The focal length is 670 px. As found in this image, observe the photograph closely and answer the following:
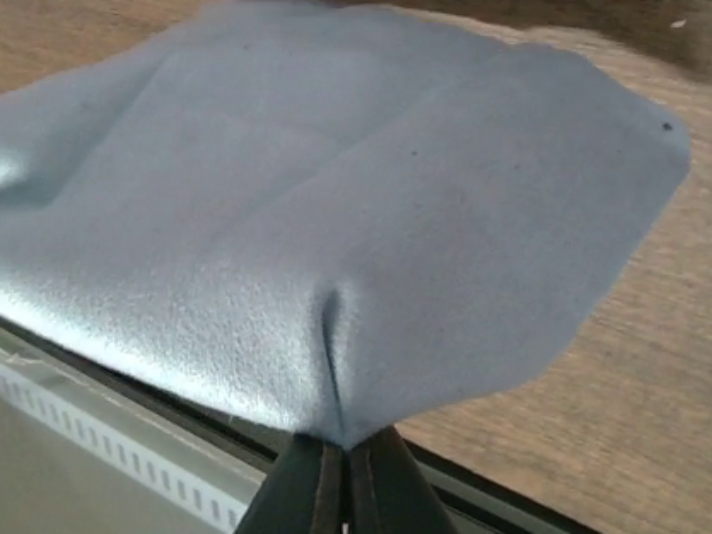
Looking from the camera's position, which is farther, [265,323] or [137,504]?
[137,504]

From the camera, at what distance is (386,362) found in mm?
91

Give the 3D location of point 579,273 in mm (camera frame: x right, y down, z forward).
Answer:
(38, 1, 116)

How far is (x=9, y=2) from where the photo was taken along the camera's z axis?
242 mm

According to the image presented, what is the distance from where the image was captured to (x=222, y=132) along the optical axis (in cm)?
13.4

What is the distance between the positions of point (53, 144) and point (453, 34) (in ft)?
0.307

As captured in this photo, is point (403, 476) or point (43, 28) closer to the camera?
point (403, 476)

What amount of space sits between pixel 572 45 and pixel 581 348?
0.091 meters

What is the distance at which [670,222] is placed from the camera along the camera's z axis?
169 millimetres

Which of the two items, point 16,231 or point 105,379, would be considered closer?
point 16,231

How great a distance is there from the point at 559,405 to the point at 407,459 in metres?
0.151

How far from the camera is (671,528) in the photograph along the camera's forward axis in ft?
0.729

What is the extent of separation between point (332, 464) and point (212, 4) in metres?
0.159

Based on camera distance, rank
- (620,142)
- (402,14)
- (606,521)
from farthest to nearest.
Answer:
(606,521), (402,14), (620,142)

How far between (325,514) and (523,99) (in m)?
0.092

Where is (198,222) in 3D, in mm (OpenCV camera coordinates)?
(-27, -8, 113)

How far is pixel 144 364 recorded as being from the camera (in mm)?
102

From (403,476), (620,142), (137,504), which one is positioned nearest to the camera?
(403,476)

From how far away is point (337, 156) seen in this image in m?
0.124

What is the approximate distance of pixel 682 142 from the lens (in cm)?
13.9

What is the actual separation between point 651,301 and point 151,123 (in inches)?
5.39

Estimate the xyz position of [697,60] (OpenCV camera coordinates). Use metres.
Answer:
(0.076, -0.046, 0.146)

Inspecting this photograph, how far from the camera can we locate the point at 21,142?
0.415 ft
